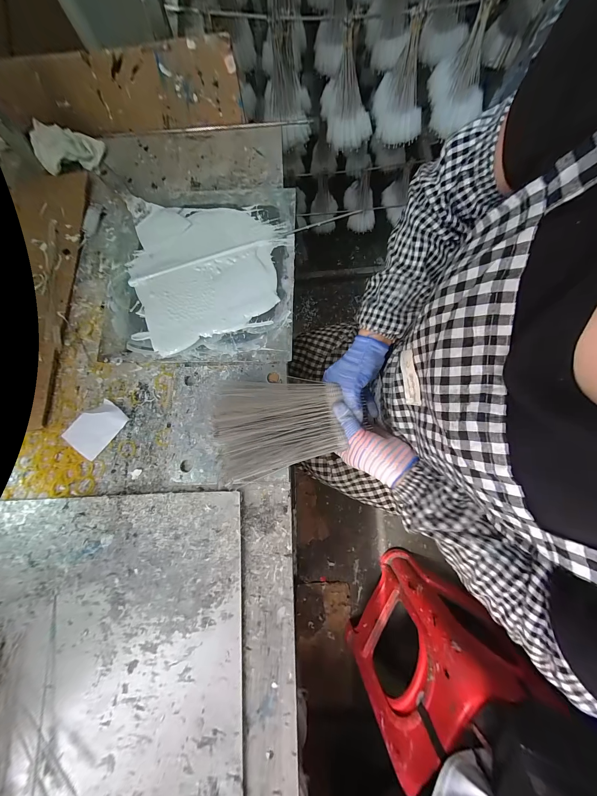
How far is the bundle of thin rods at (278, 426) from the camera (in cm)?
39.8
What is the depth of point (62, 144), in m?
0.482
